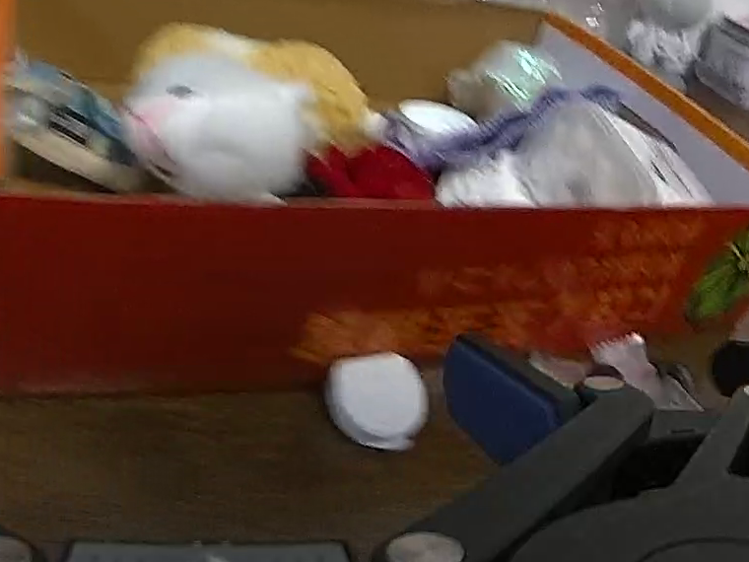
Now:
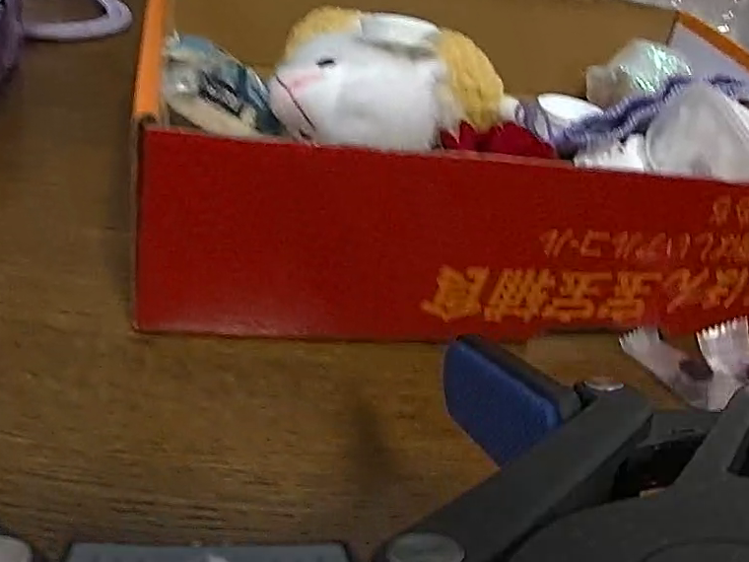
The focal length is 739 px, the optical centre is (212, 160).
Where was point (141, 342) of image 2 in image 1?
[0, 405]
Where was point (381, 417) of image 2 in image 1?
[257, 468]
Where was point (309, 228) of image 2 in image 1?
[169, 282]
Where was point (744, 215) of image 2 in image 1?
[628, 237]
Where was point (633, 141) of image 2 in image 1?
[505, 157]
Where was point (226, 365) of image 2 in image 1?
[90, 422]
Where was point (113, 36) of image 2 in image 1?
out of view
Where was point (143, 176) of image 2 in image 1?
out of view
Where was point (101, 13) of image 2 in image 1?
out of view
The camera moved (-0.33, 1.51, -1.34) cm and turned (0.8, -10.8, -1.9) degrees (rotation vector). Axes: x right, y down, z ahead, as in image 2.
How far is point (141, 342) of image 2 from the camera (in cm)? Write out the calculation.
Match in image 1: (0, 405)
Lens distortion: too large to triangulate
Estimated depth ≈ 21.5 cm
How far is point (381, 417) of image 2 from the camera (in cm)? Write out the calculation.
Match in image 1: (257, 468)
Lens distortion: too large to triangulate
Estimated depth ≈ 19.6 cm
